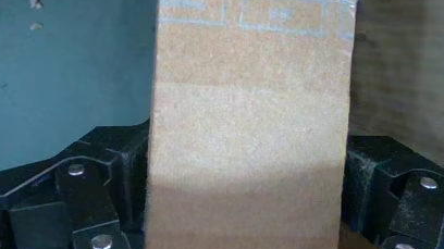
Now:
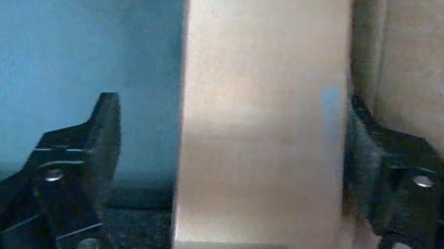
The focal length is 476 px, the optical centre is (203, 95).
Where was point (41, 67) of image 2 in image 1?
[48, 114]
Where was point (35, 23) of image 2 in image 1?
[44, 78]
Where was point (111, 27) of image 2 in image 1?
[105, 83]
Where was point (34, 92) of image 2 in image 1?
[41, 134]
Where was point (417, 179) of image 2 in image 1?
on the gripper
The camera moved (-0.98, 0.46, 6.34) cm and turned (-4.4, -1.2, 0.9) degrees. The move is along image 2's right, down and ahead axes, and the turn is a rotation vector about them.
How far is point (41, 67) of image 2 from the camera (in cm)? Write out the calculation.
In image 1: (48, 114)
Lens distortion: small
Without the rotation = (48, 114) rotated by (4.4, 1.2, -0.9) degrees = (59, 80)
Shift in x = 59 - 41 = 18 px
Pixels from centre = 59 - 203 = -144 px
Depth = (focal length * move right - pixels from centre * move ahead) / shift = (476 * (-0.98) - (-144) * 6.34) / 18 = (-466.48 - (-912.96)) / 18 = 446.48 / 18 = 24.8 cm
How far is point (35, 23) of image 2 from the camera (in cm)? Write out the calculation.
In image 1: (44, 78)
Lens distortion: small
Without the rotation = (44, 78) rotated by (4.4, 1.2, -0.9) degrees = (54, 44)
Shift in y = 44 - 23 = 21 px
Pixels from centre = 44 - 95 = -51 px
Depth = (focal length * move down - pixels from centre * move ahead) / shift = (476 * 0.46 - (-51) * 6.34) / 21 = (218.96 - (-323.34)) / 21 = 542.3 / 21 = 25.8 cm
